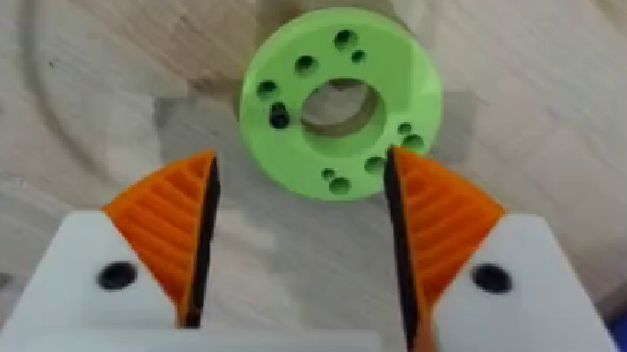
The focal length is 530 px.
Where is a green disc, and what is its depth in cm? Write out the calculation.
Pixel: (338, 43)
Edge pixels: (260, 166), (414, 39)
Span in pixels = sqrt((414 - 260)**2 + (166 - 39)**2) = 200 px
Physical span ~ 8.6 cm
Depth = focal length * physical span / span in pixels = 530 * 8.6 / 200 = 22.8 cm
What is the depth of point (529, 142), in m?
0.264
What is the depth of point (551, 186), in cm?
27.6
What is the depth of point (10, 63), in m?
0.230
